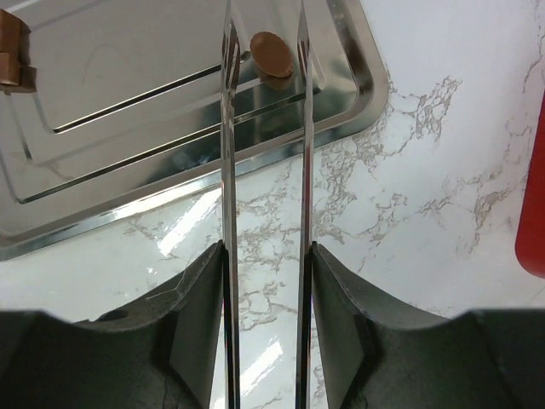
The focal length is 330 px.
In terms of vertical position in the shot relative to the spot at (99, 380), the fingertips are further up.
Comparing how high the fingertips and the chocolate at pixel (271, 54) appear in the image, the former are lower.
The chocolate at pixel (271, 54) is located 6.5 in from the end effector's fingertips.
